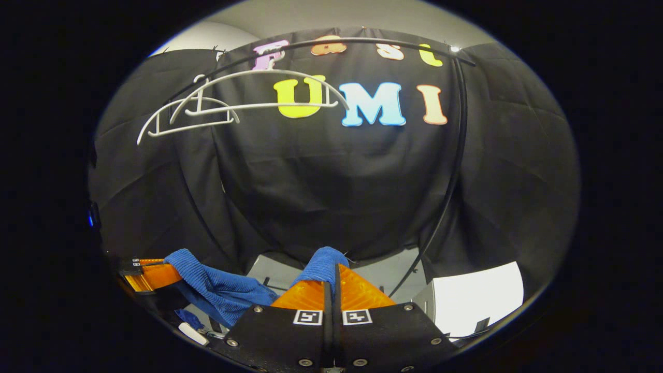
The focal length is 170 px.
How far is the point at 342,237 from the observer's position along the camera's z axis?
3.647 feet

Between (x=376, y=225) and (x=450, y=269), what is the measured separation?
749 mm

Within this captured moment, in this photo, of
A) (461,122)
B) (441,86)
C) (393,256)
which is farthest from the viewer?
(393,256)

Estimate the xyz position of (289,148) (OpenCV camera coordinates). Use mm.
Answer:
(-253, -282, 927)

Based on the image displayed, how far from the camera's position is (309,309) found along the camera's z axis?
7.2 cm

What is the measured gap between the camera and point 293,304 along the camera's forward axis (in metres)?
0.08

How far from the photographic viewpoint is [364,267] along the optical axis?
3.723 ft

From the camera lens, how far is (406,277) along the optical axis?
23.17 inches

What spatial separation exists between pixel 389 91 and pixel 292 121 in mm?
599

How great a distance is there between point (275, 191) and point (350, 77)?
931 mm

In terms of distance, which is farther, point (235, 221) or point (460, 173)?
point (235, 221)

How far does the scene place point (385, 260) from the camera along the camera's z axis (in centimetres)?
117.8

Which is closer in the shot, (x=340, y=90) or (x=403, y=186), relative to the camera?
(x=340, y=90)

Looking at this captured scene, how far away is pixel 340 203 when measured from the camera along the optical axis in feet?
3.32

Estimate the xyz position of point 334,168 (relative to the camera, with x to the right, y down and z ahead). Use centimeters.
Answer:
(1.5, -14.5, 93.5)

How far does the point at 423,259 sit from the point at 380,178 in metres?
0.89

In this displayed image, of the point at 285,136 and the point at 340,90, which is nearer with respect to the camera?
the point at 340,90

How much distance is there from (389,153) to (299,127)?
54.6 centimetres

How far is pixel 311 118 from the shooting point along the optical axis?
0.86 metres

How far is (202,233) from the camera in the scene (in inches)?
32.07

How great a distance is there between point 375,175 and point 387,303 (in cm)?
89.1

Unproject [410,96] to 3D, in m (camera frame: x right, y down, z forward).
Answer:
(0.449, -0.612, 0.732)

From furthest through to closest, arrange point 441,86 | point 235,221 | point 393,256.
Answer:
point 393,256 > point 235,221 > point 441,86
